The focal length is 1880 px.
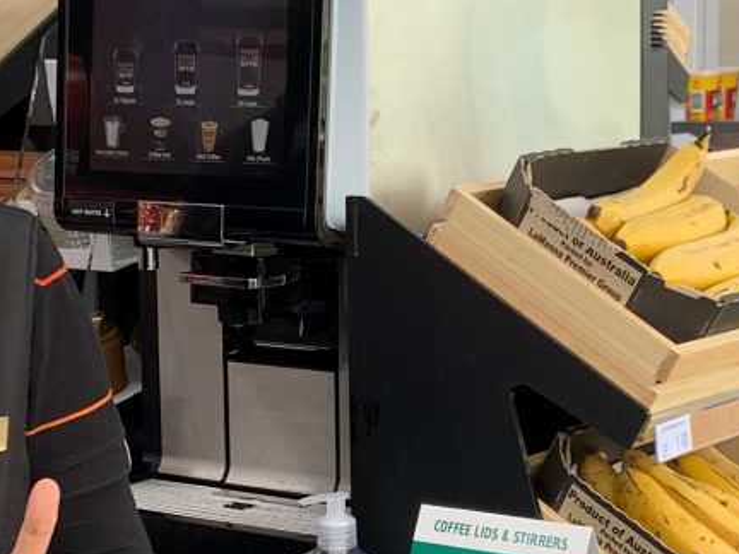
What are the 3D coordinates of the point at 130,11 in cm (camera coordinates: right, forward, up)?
(-31, 245, 35)

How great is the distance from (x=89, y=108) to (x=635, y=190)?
0.73m

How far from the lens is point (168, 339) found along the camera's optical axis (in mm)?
2703

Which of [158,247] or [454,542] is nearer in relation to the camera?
[454,542]

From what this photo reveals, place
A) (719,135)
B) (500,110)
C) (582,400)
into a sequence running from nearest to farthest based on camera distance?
(582,400)
(500,110)
(719,135)

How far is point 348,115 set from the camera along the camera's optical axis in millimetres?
2314

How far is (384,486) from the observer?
237cm

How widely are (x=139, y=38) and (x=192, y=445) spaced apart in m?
0.61

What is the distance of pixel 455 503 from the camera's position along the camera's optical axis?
7.52ft

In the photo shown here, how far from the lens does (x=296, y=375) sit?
8.48 ft

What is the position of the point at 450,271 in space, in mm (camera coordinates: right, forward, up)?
(98, 2258, 7)

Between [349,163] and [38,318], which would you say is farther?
[349,163]

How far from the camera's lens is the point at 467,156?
99.2 inches

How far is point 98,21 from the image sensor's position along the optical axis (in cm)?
248

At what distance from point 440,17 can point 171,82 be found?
0.36 meters

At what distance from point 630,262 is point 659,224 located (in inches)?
7.3

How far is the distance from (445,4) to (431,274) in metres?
0.40

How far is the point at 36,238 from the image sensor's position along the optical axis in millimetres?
1726

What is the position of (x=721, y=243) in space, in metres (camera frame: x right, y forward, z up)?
(0.43, 2.30, 0.04)

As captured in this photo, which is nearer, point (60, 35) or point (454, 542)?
point (454, 542)

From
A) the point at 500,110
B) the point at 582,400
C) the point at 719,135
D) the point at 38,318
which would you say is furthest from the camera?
the point at 719,135

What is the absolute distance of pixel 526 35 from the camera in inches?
102

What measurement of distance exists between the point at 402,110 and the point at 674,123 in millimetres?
6771
